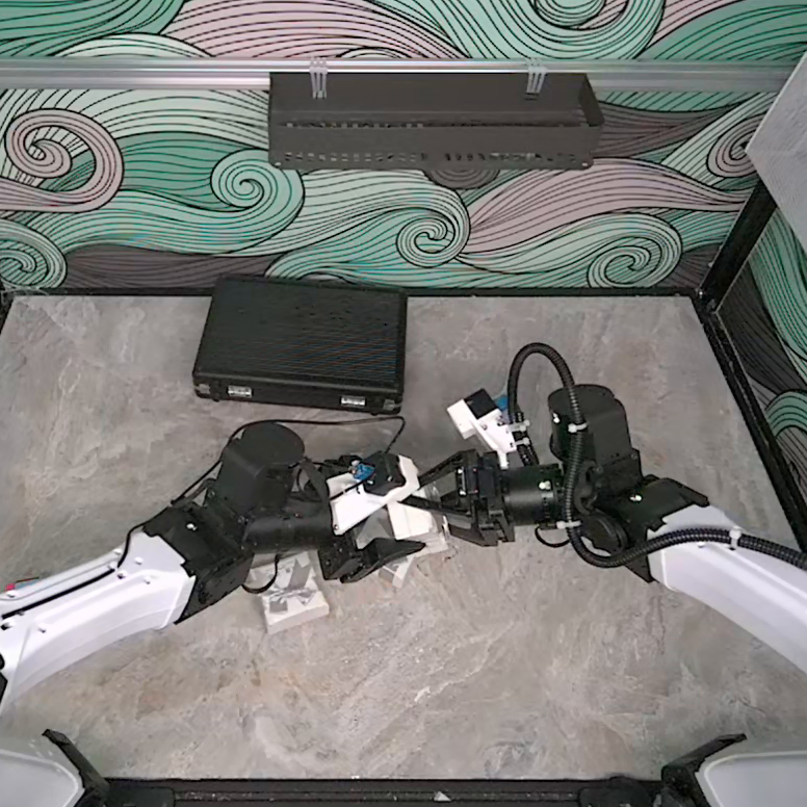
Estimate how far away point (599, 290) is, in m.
1.286
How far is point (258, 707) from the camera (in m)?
0.827
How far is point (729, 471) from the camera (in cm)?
102.6
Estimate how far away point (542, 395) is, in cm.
110.7
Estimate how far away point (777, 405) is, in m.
1.116
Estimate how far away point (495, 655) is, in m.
0.865
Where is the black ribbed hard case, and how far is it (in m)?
(312, 341), 1.167 m
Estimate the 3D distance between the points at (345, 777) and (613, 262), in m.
0.879
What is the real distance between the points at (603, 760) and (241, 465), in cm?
52.5
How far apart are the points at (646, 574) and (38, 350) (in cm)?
90.6
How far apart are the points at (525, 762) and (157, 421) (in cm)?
62.9
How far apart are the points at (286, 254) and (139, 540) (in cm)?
69.6
